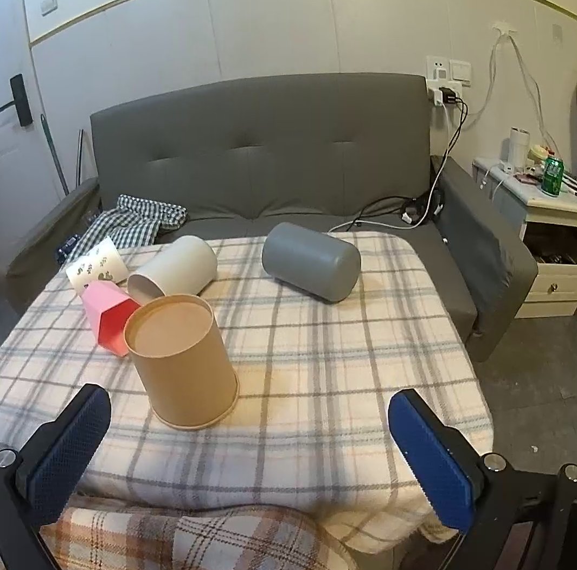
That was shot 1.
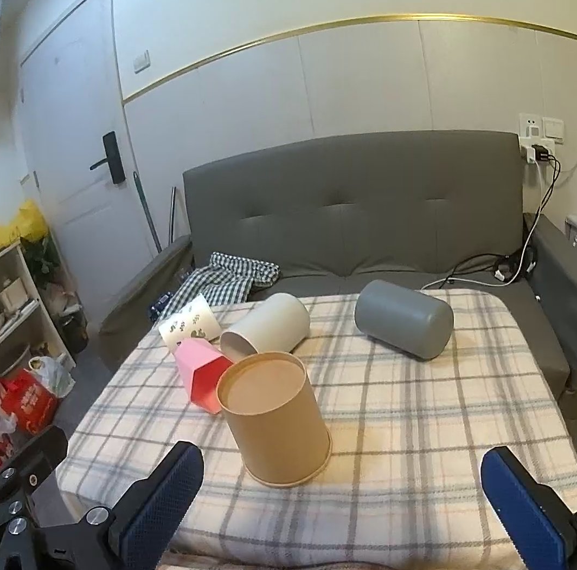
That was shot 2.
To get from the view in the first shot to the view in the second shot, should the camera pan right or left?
left
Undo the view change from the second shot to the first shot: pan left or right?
left
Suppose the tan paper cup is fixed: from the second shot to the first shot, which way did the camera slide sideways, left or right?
right
